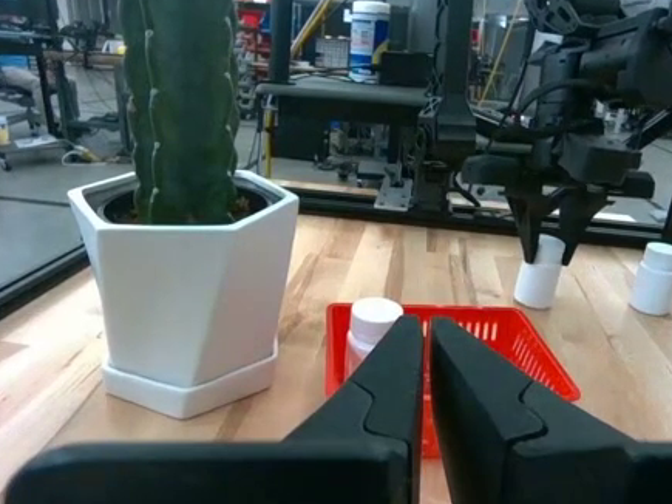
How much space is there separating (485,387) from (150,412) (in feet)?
1.156

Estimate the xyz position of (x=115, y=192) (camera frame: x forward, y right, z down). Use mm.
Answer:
(366, -155, -42)

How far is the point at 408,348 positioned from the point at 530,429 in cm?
3.0

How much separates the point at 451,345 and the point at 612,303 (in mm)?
557

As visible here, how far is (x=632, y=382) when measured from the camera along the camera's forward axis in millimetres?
419

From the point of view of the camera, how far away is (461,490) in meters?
0.078

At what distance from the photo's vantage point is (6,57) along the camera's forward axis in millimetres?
3692

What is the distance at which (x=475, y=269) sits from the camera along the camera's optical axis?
622mm

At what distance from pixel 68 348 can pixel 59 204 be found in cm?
307.1

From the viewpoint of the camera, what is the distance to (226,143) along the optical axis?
0.329 meters

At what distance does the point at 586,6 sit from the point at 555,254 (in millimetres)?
236

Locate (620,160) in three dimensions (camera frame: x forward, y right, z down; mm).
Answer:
(412, 247, -80)

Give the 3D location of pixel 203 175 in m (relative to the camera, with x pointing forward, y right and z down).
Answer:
(0.328, -0.084, -0.049)

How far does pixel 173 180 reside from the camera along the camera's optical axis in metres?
0.323

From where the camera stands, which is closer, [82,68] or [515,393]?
[515,393]

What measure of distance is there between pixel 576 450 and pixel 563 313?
542mm

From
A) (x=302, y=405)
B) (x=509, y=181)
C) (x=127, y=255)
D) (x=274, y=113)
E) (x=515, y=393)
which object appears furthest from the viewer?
(x=274, y=113)

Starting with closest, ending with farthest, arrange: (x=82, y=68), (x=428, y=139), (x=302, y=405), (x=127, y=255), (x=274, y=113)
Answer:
(x=127, y=255) < (x=302, y=405) < (x=428, y=139) < (x=274, y=113) < (x=82, y=68)

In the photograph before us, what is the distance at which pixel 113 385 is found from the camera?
37.2cm

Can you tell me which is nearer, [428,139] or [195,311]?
[195,311]

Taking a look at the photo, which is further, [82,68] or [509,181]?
[82,68]

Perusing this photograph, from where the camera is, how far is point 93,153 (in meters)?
3.830

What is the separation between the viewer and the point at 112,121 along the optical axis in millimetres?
3916
